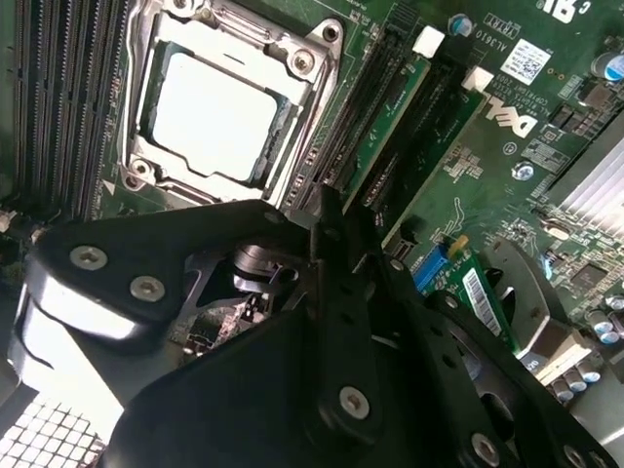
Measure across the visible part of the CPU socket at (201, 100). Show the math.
Physical span ≈ 7.8 cm
Edge pixels: (128, 90), (321, 118)
Apparent span = √((321 - 128)² + (118 - 90)²) = 195 px
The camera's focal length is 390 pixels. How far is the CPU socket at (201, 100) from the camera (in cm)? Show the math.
Distance = focal length × physical span / apparent span = 390 × 7.8 / 195 = 15.6 cm
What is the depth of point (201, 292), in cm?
10.0
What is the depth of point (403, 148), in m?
0.155
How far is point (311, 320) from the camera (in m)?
0.086
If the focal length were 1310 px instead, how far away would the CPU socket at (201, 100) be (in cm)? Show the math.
Distance = focal length × physical span / apparent span = 1310 × 7.8 / 195 = 52.4 cm
